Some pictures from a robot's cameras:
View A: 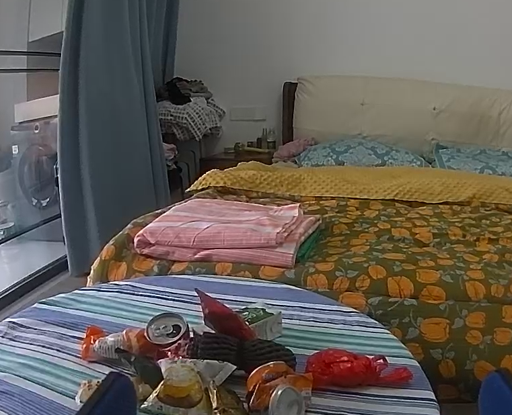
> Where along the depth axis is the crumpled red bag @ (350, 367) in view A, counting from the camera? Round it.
0.4 m.
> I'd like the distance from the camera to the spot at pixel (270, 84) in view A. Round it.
2.8 m.
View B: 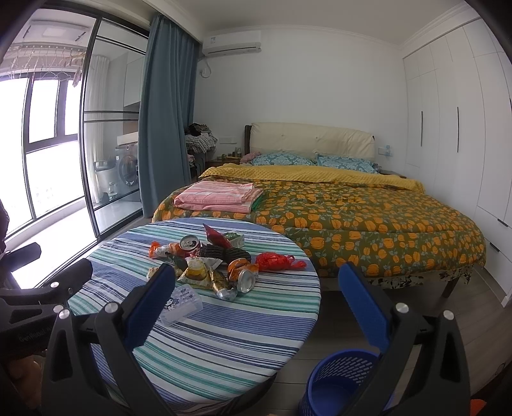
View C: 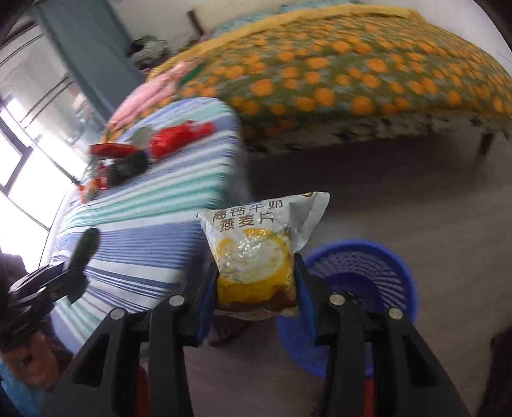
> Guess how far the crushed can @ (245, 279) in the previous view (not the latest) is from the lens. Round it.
0.4 m.
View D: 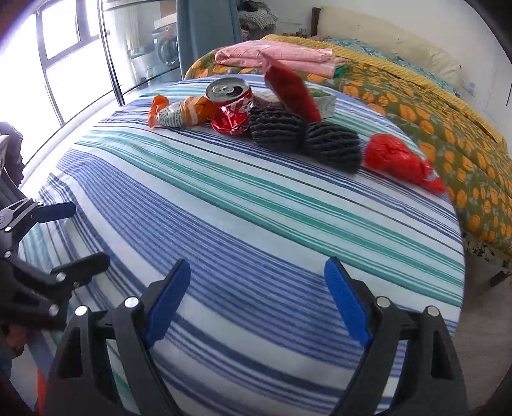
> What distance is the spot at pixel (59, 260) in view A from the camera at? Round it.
2.2 m.
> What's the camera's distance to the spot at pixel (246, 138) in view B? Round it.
2.6 m.
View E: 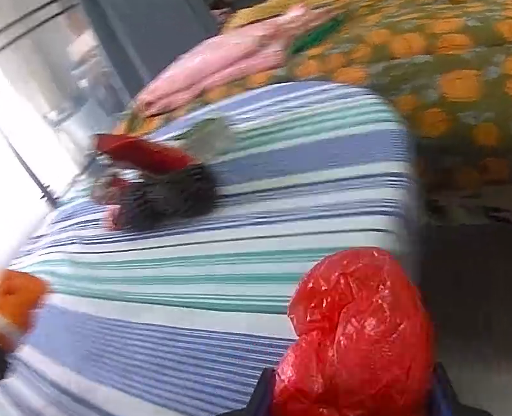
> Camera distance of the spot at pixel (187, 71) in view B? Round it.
2.1 m.
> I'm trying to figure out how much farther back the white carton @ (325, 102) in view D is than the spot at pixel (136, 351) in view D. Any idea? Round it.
0.2 m.
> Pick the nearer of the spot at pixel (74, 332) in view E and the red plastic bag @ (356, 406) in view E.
The red plastic bag @ (356, 406) in view E.
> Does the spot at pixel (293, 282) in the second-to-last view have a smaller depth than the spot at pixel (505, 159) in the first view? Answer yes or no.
Yes.
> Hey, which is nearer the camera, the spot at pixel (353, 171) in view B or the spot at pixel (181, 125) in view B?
The spot at pixel (353, 171) in view B.
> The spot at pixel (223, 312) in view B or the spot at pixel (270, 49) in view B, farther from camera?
The spot at pixel (270, 49) in view B.
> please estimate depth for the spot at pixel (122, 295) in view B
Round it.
0.3 m.
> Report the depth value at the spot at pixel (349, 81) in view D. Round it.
0.4 m.
